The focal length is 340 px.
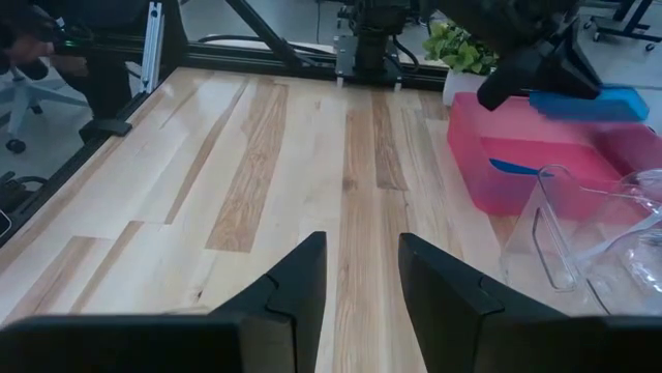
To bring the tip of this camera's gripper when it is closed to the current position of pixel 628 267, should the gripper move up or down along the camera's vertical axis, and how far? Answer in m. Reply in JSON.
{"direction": "down", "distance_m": 0.036}

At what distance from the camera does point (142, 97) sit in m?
0.53

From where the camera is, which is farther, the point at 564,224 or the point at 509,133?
the point at 509,133

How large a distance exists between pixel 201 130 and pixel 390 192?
0.931 feet

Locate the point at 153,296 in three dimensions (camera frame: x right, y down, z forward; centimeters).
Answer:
(-15.4, 9.5, 29.0)

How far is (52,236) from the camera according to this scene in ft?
1.07

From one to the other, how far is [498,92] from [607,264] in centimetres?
19.0

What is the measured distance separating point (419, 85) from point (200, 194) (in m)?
0.45

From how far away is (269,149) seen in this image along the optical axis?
1.518ft

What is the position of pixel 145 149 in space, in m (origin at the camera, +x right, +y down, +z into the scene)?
(-0.244, -0.049, 0.439)

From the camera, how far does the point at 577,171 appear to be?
0.48 meters

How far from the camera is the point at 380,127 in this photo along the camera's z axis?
1.735ft

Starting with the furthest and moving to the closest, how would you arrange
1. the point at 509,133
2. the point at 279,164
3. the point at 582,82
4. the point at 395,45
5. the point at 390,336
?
1. the point at 395,45
2. the point at 509,133
3. the point at 279,164
4. the point at 582,82
5. the point at 390,336

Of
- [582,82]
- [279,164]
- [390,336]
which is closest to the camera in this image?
[390,336]

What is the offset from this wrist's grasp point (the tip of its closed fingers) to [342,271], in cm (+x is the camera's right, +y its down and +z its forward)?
(0.1, 6.4, 21.8)

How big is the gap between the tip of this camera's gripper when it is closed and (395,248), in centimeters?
25.6

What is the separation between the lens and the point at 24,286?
11.31 inches

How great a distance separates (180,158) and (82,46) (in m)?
0.40

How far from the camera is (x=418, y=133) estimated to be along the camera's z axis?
1.732 feet

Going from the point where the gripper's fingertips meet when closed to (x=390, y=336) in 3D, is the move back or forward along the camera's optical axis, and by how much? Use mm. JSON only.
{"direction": "forward", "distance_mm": 174}

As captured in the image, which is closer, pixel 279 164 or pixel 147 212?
pixel 147 212

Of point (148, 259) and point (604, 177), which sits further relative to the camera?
point (604, 177)

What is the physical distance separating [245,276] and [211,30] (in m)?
0.55

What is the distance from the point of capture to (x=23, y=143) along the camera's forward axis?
62.60 inches

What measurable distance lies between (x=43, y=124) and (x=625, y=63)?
4718mm

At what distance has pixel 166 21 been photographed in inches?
22.36

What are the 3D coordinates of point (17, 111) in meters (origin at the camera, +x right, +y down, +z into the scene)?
(-1.619, -0.391, 1.719)
